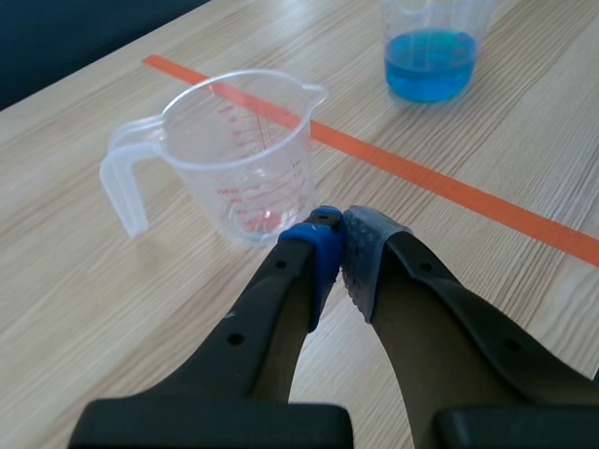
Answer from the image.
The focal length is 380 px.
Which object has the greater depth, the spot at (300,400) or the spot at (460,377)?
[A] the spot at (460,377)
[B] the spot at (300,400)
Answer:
B
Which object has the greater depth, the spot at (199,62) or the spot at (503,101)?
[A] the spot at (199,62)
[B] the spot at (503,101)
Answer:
A
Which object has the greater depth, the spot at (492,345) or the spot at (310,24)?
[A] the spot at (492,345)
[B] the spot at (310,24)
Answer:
B
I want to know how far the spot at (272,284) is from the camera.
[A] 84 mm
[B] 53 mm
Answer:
A
